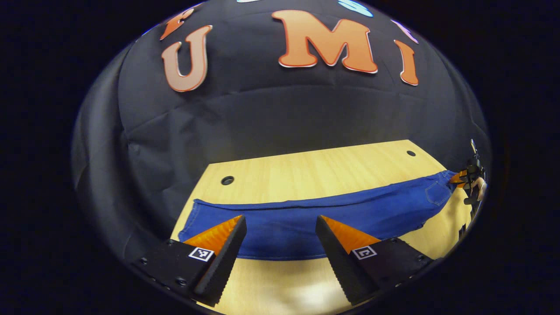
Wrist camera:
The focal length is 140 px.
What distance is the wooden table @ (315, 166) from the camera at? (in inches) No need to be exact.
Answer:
19 inches.
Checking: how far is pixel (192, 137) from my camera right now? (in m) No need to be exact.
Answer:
That's 0.49 metres.
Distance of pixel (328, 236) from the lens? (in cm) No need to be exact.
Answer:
10 centimetres, roughly.
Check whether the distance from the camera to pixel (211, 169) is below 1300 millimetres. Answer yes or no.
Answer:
Yes.
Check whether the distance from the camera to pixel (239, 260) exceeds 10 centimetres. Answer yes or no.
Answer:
Yes.
